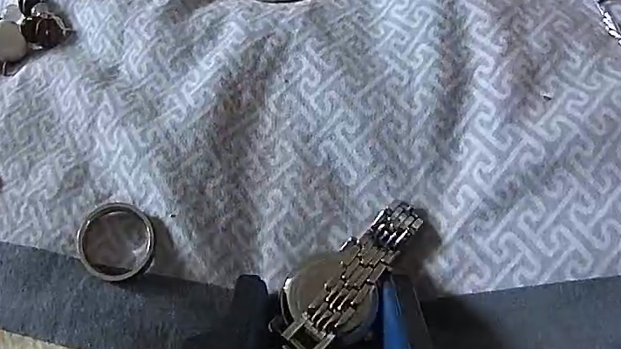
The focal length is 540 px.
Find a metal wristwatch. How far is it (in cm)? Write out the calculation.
Position in the image: (328, 295)
Opposite edges: (301, 266), (357, 334)
Size in pixels = √((357 - 301)² + (334 - 266)²) = 88 px
Actual size ≈ 1.8 cm
Distance = focal length · actual size / size in pixels = 540 · 1.8 / 88 = 11.0 cm
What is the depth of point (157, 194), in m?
0.128
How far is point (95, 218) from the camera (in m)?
0.127
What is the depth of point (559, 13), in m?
0.132
